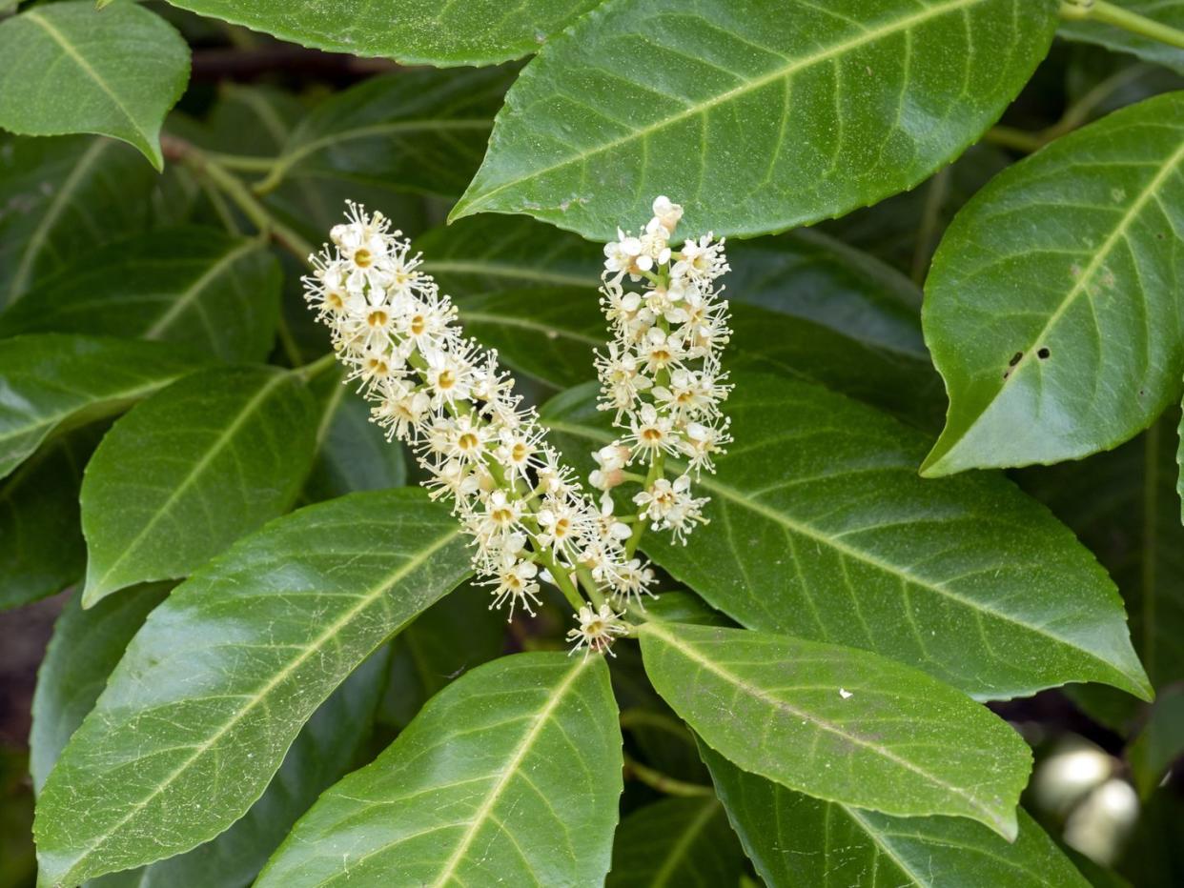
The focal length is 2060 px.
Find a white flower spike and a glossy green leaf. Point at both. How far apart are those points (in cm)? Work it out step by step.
White flower spike: pixel (468, 424), depth ≈ 38.8 cm
Glossy green leaf: pixel (885, 548), depth ≈ 41.2 cm
Offset across the image ≈ 8.6 cm
Depth offset = 41.2 − 38.8 = 2.4 cm
Total distance = √(offset across the image² + depth offset²) = √(8.6² + 2.4²) = 8.9 cm
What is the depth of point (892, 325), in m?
0.510
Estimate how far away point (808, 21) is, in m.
0.407
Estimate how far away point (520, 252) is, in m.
0.537
